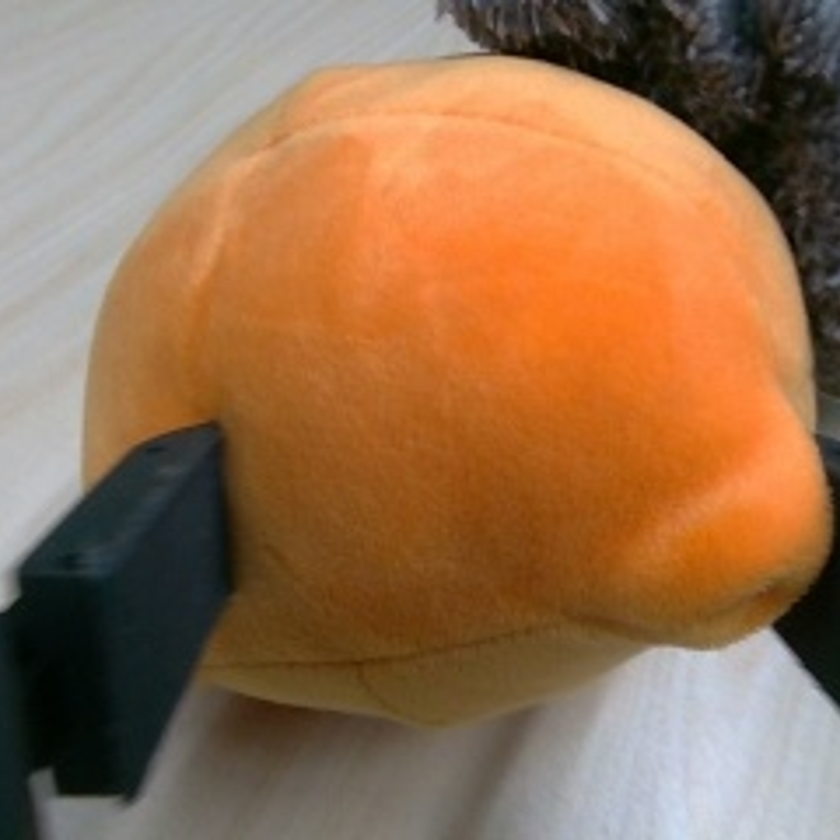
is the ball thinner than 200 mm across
Yes.

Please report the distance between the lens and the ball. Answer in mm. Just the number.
74

